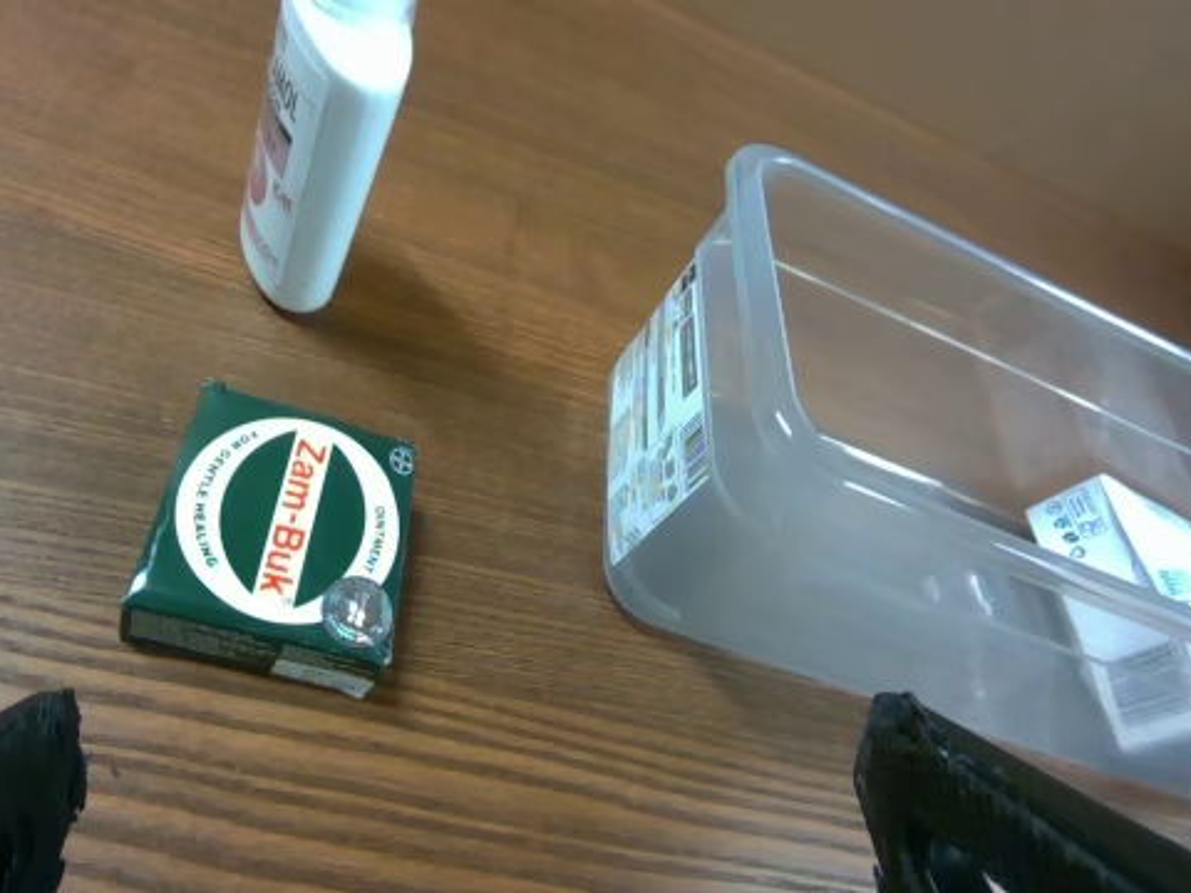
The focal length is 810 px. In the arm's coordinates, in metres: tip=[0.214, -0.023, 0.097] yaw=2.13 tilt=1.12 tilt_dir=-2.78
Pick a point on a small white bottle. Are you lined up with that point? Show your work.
Small white bottle: at (316, 127)
Spot straight below the gripper: (283, 867)
Error right in the image ≈ -0.030 m (measured parallel to the ground, though from here the point appears right of the landing spot)
Error up in the image ≈ 0.163 m
Image right, in the arm's axes = (cos(yaw), sin(yaw)) = (cos(2.13), sin(2.13)) = (-0.531, 0.848)
Image up, in the arm's axes = (-sin(yaw), cos(yaw)) = (-0.848, -0.531)
Move = error right × image right + error up × image up = -0.030 × (-0.531, 0.848) + 0.163 × (-0.848, -0.531) = (-0.122, -0.112) m
Target = tip + move = (0.214, -0.023) + (-0.122, -0.112) = (0.092, -0.135) m
Length of the move = √((-0.122)² + (-0.112)²) = 0.166 m
Lined up (within 0.02 m)? 0.166 ≥ 0.02, so no
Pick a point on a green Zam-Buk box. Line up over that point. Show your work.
Green Zam-Buk box: at (266, 584)
Spot straight below the gripper: (283, 867)
Error right in the image ≈ -0.017 m
Error up in the image ≈ 0.056 m
Image right, in the arm's axes = (cos(yaw), sin(yaw)) = (cos(2.13), sin(2.13)) = (-0.531, 0.848)
Image up, in the arm's axes = (-sin(yaw), cos(yaw)) = (-0.848, -0.531)
Move = error right × image right + error up × image up = -0.017 × (-0.531, 0.848) + 0.056 × (-0.848, -0.531) = (-0.038, -0.044) m
Target = tip + move = (0.214, -0.023) + (-0.038, -0.044) = (0.176, -0.067) m
Length of the move = √((-0.038)² + (-0.044)²) = 0.058 m
Lined up to begin with (within 0.02 m)? 0.058 ≥ 0.02, so no
